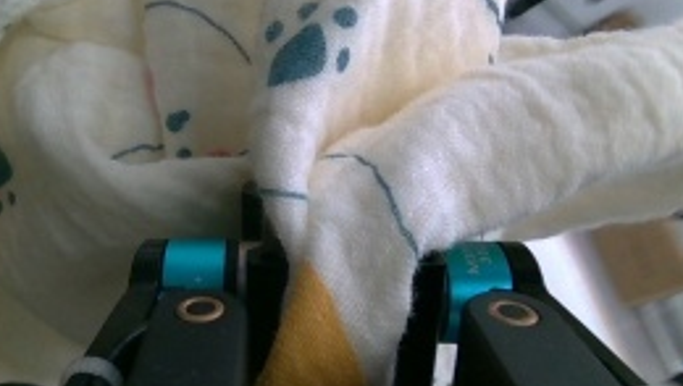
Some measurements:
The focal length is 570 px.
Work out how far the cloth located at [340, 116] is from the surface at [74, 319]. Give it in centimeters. 6.8 centimeters
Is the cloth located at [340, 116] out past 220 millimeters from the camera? nope
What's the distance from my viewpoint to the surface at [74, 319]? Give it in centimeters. 11.0 centimeters
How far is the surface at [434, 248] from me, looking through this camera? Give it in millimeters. 86 millimeters
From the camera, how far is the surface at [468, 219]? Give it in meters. 0.088 meters
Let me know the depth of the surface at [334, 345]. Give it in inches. 3.1 inches
